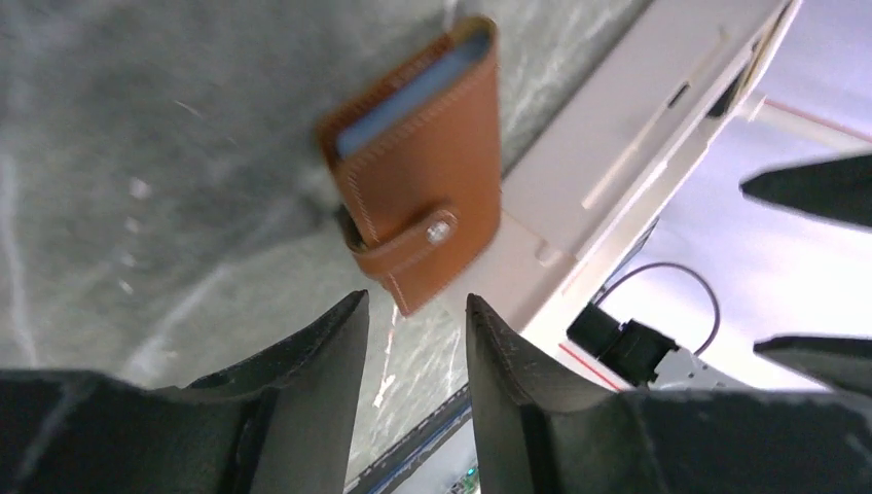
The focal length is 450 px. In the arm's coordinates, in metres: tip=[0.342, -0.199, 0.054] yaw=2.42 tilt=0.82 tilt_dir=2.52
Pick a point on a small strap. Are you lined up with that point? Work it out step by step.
Small strap: pixel (383, 259)
Spot straight below the gripper: (367, 262)
Error right in the image: about 0.004 m
Error up in the image: about 0.000 m
Image right, in the arm's axes = (cos(yaw), sin(yaw)) = (cos(2.42), sin(2.42)) = (-0.751, 0.661)
Image up, in the arm's axes = (-sin(yaw), cos(yaw)) = (-0.661, -0.751)
Move = error right * image right + error up * image up = 0.004 * (-0.751, 0.661) + 0.000 * (-0.661, -0.751) = (-0.003, 0.003) m
New position = tip + move = (0.342, -0.199) + (-0.003, 0.003) = (0.339, -0.196) m
Length of the move = sqrt((-0.003)^2 + 0.003^2) = 0.004 m
Lined up (within 0.02 m)? 0.004 < 0.02, so yes
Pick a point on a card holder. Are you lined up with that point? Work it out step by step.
Card holder: pixel (409, 138)
Spot straight below the gripper: (367, 262)
Error right in the image: about 0.017 m
Error up in the image: about 0.047 m
Image right, in the arm's axes = (cos(yaw), sin(yaw)) = (cos(2.42), sin(2.42)) = (-0.751, 0.661)
Image up, in the arm's axes = (-sin(yaw), cos(yaw)) = (-0.661, -0.751)
Move = error right * image right + error up * image up = 0.017 * (-0.751, 0.661) + 0.047 * (-0.661, -0.751) = (-0.044, -0.024) m
New position = tip + move = (0.342, -0.199) + (-0.044, -0.024) = (0.298, -0.223) m
Length of the move = sqrt((-0.044)^2 + (-0.024)^2) = 0.050 m
Lined up (within 0.02 m)? 0.050 >= 0.02, so no
